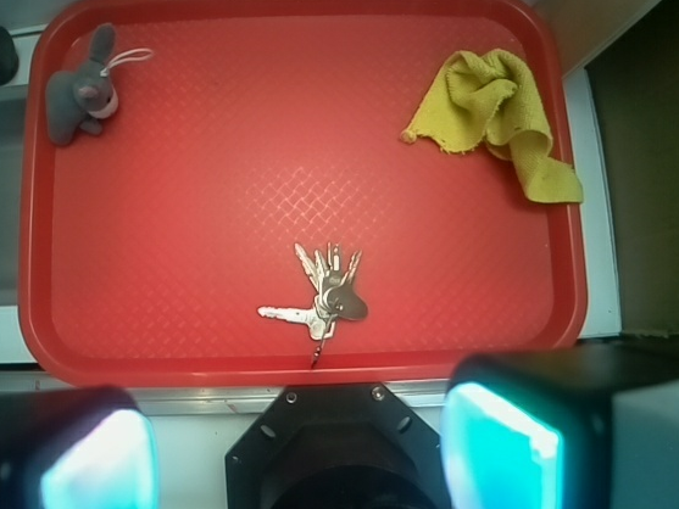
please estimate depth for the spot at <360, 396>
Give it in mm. 266 mm
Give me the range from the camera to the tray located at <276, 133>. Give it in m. 0.303 m
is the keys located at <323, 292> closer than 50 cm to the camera Yep
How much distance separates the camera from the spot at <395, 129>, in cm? 31.3 cm
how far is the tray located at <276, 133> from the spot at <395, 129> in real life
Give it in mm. 91 mm
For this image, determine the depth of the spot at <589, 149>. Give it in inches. 13.4 in
